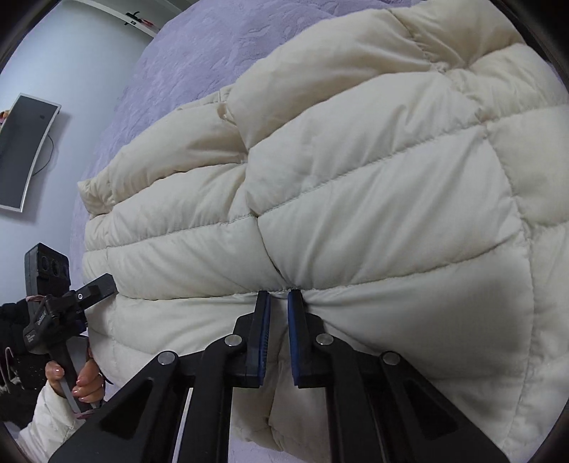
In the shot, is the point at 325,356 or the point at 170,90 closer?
the point at 325,356

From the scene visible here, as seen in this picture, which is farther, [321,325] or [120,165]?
[120,165]

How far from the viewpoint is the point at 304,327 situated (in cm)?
8.4

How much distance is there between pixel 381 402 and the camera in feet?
0.169

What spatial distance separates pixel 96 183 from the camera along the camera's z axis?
0.168m

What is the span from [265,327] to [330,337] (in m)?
0.027

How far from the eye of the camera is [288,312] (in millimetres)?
96

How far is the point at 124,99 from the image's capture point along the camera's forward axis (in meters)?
0.537

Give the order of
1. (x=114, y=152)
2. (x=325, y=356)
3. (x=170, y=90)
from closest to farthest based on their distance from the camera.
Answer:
(x=325, y=356), (x=170, y=90), (x=114, y=152)

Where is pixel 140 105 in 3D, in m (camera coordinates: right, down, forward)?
(-0.346, -0.338, 0.391)

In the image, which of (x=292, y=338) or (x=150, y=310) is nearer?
(x=292, y=338)

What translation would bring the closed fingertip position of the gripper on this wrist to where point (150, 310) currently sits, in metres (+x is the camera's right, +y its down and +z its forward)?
(-0.097, 0.015, 0.010)

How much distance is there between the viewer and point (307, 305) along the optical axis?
0.332 ft

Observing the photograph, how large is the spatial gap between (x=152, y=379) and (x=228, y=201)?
0.323 feet

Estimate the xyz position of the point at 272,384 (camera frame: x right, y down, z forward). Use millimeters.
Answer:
(-4, 77, 101)

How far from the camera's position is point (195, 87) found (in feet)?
0.813

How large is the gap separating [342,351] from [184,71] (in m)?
0.487

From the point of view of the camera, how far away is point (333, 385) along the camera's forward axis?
2.16 inches

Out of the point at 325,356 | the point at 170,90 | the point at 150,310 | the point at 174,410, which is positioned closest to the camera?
the point at 174,410

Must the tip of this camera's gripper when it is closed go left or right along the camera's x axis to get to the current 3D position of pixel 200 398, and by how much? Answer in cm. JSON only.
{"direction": "left", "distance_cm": 2.3}

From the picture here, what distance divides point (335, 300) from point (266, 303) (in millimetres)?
34

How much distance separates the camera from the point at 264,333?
8.3cm

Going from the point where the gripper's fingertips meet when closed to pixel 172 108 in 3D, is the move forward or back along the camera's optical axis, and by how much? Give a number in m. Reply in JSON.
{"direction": "forward", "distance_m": 0.146}

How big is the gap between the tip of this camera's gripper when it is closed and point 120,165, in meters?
0.178

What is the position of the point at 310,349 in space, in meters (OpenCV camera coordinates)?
(0.011, 0.039, 0.074)

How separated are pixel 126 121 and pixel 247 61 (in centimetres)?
45.3

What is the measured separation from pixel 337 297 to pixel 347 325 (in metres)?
0.013
